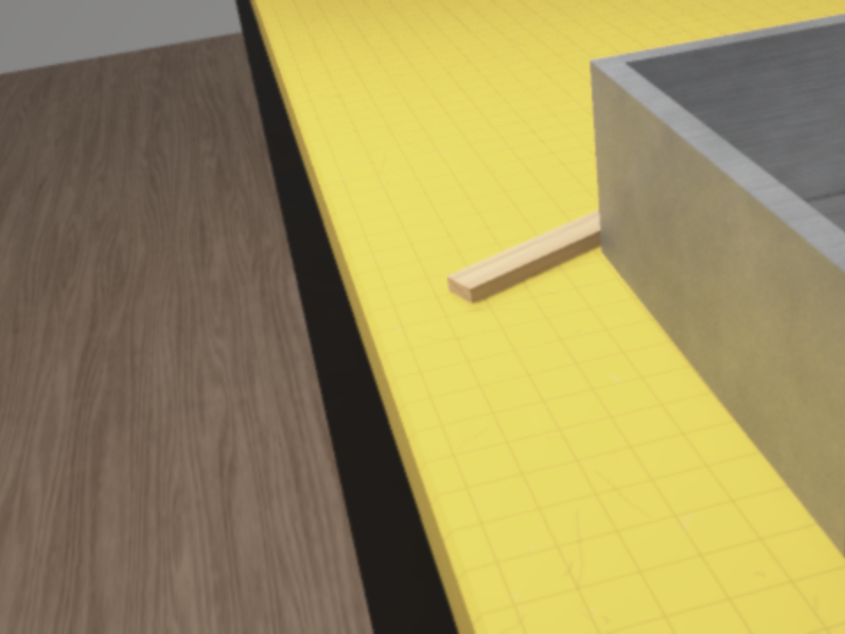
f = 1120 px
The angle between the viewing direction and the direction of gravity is 61°.
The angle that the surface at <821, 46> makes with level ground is 90°.
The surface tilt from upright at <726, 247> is 0°.
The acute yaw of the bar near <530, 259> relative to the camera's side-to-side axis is 34°.
